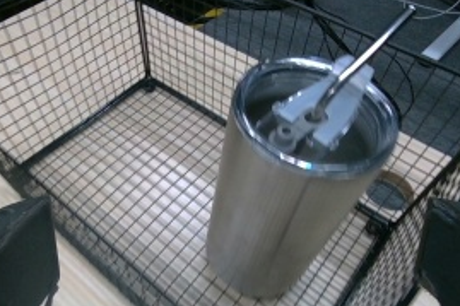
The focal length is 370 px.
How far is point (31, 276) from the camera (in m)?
0.070
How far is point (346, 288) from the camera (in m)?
0.311
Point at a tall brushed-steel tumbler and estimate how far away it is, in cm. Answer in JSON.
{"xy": [293, 183], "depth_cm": 17.8}
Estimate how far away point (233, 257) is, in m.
0.263
